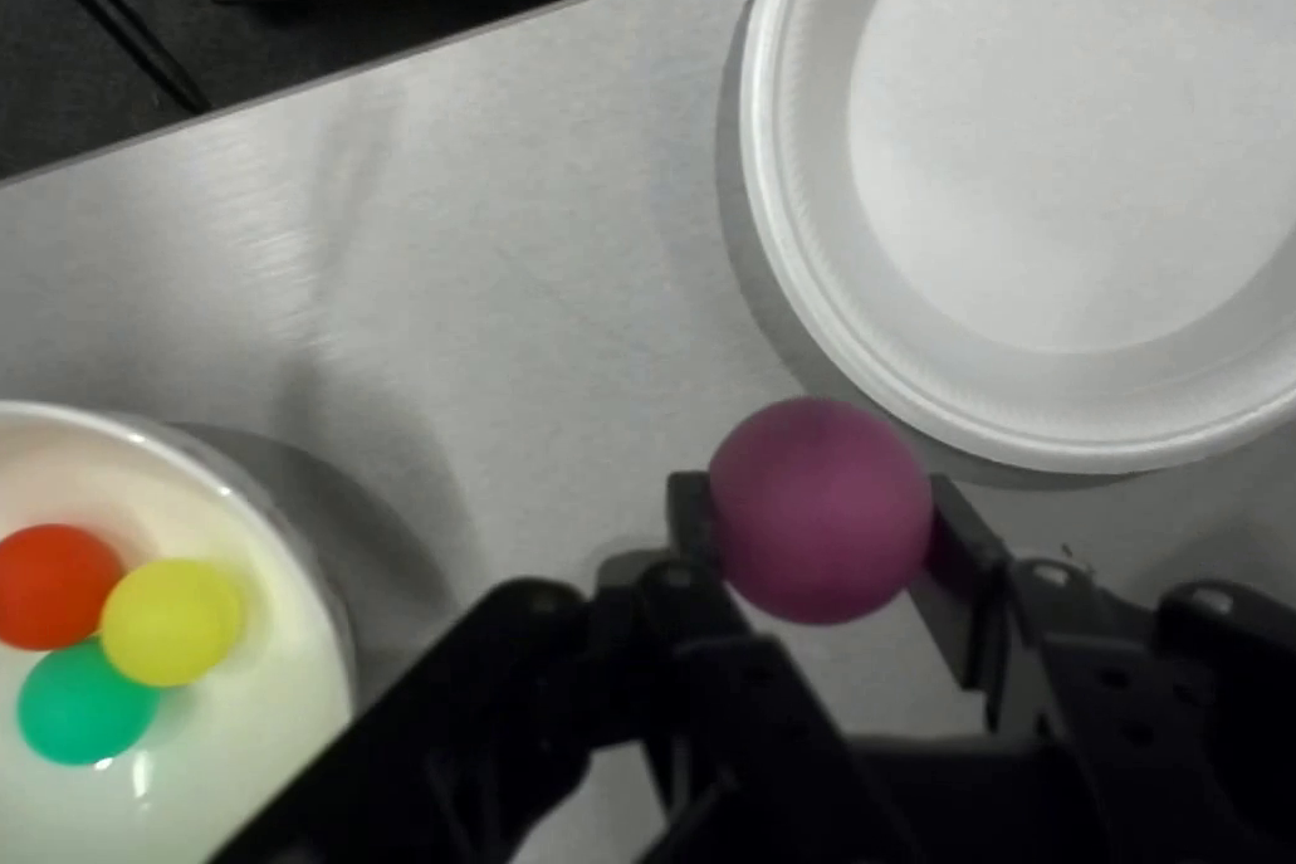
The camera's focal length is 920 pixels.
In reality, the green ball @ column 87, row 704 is 39 mm wide.
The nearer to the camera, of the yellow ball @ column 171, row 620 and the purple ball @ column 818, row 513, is the purple ball.
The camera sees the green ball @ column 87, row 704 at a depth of 293 mm.
